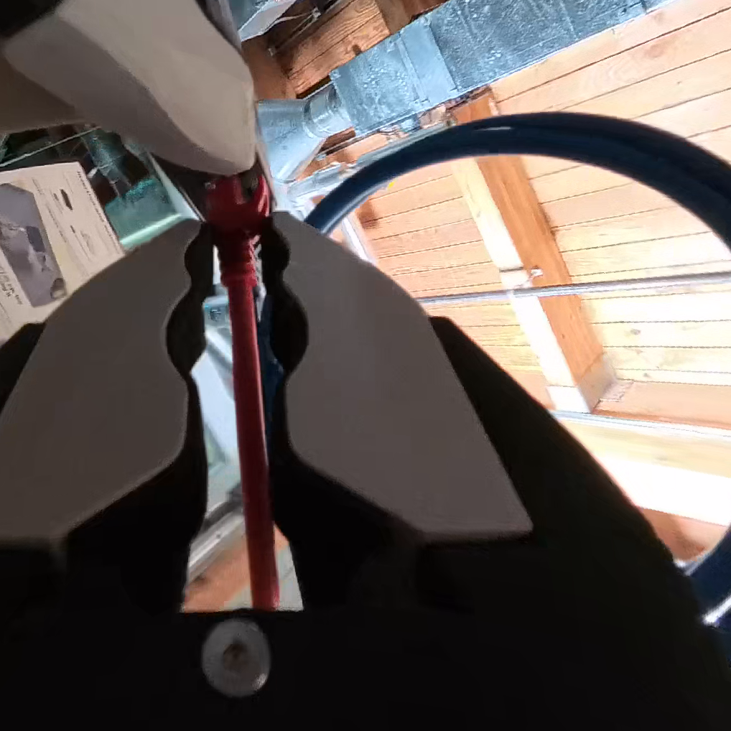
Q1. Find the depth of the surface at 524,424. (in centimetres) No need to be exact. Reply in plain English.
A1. From where the picture was taken, the surface at 524,424 is about 9 centimetres away.

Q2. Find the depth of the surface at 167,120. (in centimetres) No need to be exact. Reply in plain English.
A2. From where the picture was taken, the surface at 167,120 is about 8 centimetres away.

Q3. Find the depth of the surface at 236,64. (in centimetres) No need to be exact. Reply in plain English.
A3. From where the picture was taken, the surface at 236,64 is about 9 centimetres away.

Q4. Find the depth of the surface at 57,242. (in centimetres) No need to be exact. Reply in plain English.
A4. From where the picture was taken, the surface at 57,242 is about 53 centimetres away.

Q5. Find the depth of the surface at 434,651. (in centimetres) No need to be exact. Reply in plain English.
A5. From where the picture was taken, the surface at 434,651 is about 6 centimetres away.

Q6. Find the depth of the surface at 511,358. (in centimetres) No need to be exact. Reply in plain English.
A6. From where the picture was taken, the surface at 511,358 is about 357 centimetres away.

